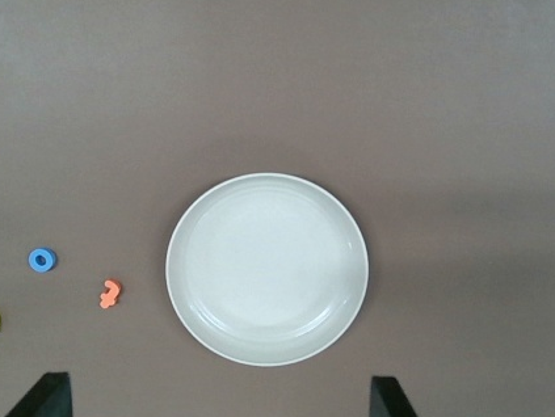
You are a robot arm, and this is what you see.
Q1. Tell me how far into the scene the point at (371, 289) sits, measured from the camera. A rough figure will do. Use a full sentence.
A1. Looking through the camera, the point at (371, 289) is about 0.53m away.

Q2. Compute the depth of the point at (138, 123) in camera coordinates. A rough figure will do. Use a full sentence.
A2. The distance from the camera to the point at (138, 123) is 0.49m.

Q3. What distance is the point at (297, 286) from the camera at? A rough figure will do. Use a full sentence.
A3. Seen from the camera, the point at (297, 286) lies at a depth of 0.52m.

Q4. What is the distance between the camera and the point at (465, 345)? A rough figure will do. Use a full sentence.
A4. The distance between the lens and the point at (465, 345) is 0.54m.

